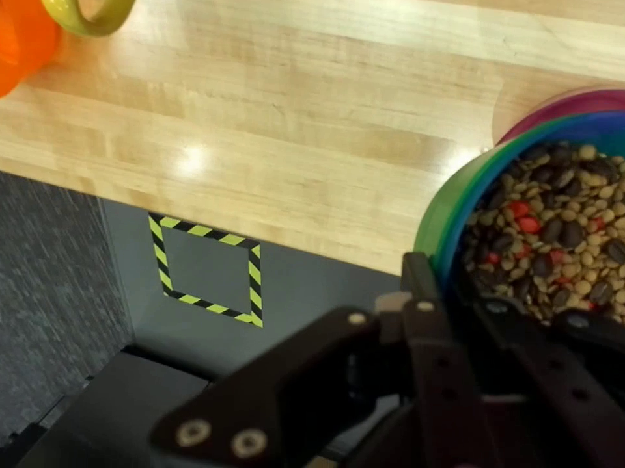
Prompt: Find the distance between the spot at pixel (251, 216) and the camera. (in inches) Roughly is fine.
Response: 16 inches

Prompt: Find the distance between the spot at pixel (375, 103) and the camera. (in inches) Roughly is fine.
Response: 12 inches

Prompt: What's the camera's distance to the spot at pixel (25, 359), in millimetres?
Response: 2951 millimetres

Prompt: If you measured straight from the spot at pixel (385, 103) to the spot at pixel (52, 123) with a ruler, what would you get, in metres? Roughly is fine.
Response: 0.29 metres

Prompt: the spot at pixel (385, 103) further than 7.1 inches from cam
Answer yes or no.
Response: yes

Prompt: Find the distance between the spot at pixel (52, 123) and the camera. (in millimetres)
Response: 422 millimetres

